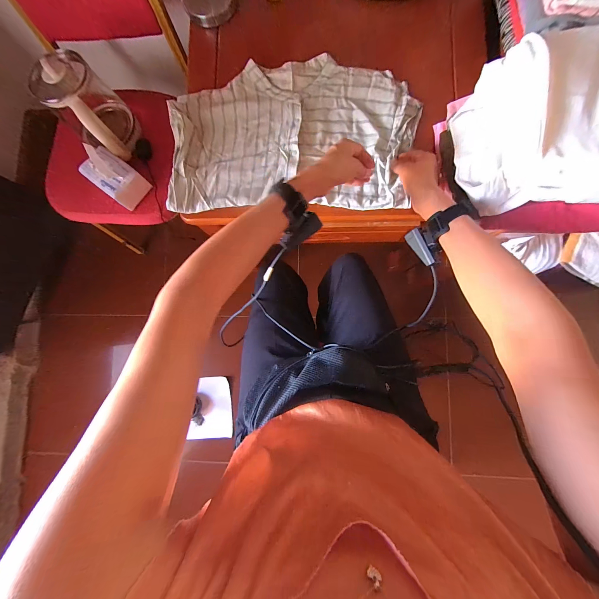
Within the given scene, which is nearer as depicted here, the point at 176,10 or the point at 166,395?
the point at 166,395

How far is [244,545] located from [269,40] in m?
0.866

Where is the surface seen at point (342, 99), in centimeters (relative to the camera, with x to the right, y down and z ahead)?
(9.1, -42.2, 55.9)

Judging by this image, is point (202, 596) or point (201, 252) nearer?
point (202, 596)

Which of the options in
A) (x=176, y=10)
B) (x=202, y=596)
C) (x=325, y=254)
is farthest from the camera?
(x=325, y=254)

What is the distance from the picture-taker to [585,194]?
356 mm

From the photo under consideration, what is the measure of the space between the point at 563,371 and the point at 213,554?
311 mm

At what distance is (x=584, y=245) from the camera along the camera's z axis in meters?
0.609

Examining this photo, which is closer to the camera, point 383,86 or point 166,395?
point 166,395

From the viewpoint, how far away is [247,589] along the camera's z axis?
0.140 m

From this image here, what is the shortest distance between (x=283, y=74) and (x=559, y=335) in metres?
0.670

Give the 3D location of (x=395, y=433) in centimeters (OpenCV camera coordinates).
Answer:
(11.0, 15.4, 30.4)

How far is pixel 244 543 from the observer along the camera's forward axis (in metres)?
0.165

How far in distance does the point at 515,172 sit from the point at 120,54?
50.31 inches

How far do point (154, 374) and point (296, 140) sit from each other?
519mm

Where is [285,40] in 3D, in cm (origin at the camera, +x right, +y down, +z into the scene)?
(-3.1, -58.9, 60.4)

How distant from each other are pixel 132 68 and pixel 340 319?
1.191m

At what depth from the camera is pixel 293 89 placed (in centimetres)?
56.2

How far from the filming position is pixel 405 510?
0.668 ft

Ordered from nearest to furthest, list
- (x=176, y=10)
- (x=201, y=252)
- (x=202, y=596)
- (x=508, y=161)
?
(x=202, y=596)
(x=201, y=252)
(x=508, y=161)
(x=176, y=10)

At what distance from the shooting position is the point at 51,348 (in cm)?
117.8

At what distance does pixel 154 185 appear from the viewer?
0.729 metres

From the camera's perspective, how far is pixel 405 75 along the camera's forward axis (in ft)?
1.866
